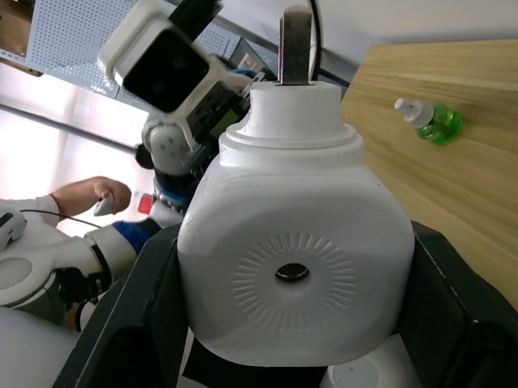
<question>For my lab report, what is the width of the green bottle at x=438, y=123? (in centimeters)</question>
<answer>3.9 centimeters</answer>
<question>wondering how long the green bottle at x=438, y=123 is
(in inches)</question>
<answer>3.2 inches</answer>
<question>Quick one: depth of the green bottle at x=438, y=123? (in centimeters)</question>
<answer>36.9 centimeters</answer>
